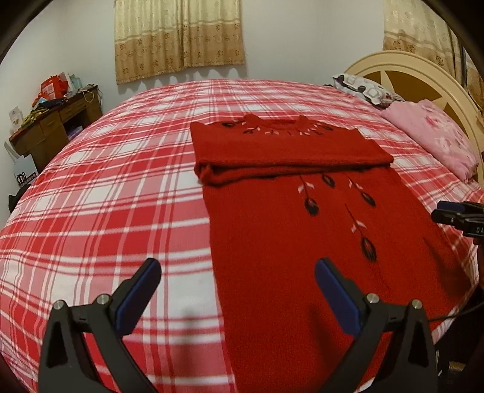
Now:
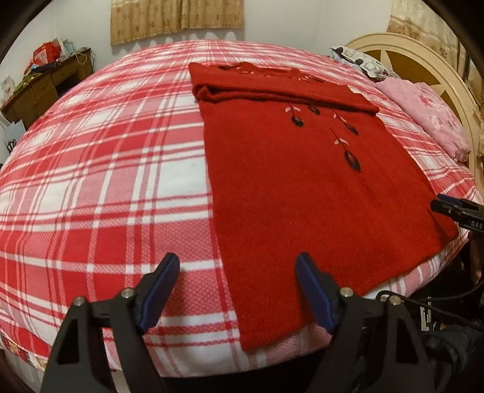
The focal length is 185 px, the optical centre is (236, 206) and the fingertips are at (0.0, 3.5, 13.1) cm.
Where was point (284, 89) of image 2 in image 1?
[296, 157]
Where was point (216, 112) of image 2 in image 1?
[221, 205]
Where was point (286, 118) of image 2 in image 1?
[298, 204]
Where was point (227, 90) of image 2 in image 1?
[233, 168]
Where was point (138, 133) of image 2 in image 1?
[140, 229]
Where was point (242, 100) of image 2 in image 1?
[249, 181]
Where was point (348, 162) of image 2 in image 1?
[364, 253]
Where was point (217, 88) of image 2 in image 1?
[222, 167]
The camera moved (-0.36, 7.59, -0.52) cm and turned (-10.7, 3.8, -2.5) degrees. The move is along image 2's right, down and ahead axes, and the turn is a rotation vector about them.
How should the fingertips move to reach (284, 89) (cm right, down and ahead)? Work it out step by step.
Match in image 1: (296, 157)
Lens distortion: too large to triangulate
Estimated depth ≈ 25.3 cm
Right of the camera ≈ 7.9 cm
Down from the camera ≈ -19.3 cm
From the fingertips = (right, down, depth) − fingertips = (7.9, -19.3, 25.3) − (0.0, 3.5, 13.1) = (7.9, -22.8, 12.2) cm
Is that point where the fingertips would close? no
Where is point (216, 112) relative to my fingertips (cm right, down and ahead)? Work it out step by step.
Match in image 1: (221, 205)
Lens distortion: too large to triangulate
Estimated depth ≈ 21.3 cm
Right of the camera ≈ -2.6 cm
Down from the camera ≈ -11.9 cm
From the fingertips = (right, down, depth) − fingertips = (-2.6, -11.9, 21.3) − (0.0, 3.5, 13.1) = (-2.6, -15.4, 8.2) cm
Is that point where the fingertips would close? no
